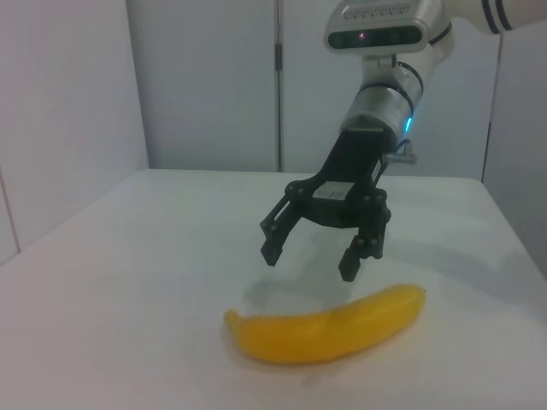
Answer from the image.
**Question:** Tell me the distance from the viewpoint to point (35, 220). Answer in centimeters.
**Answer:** 64.5 centimeters

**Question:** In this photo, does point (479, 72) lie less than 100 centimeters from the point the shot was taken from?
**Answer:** yep

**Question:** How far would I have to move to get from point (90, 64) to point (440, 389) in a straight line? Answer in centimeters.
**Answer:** 62.5 centimeters

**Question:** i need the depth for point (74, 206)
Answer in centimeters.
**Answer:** 72.5 centimeters

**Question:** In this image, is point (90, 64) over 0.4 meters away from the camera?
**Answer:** yep

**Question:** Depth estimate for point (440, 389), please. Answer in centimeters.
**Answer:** 38.4 centimeters

